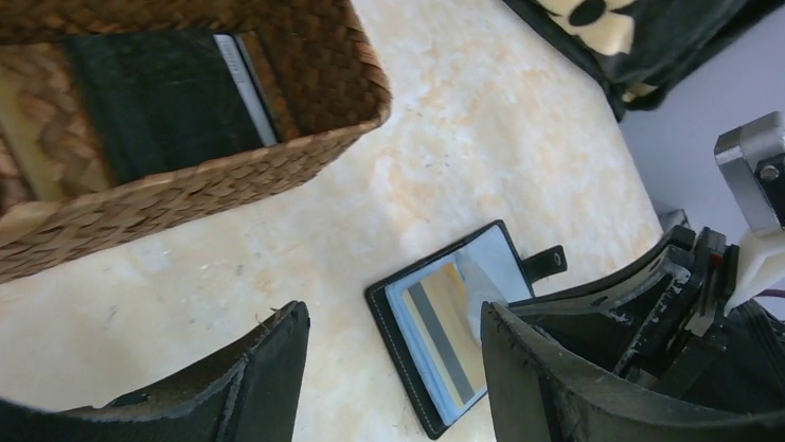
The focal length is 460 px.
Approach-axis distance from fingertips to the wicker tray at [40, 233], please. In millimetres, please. 8 mm.
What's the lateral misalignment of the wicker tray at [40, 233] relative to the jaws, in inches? Left 4.1 in.
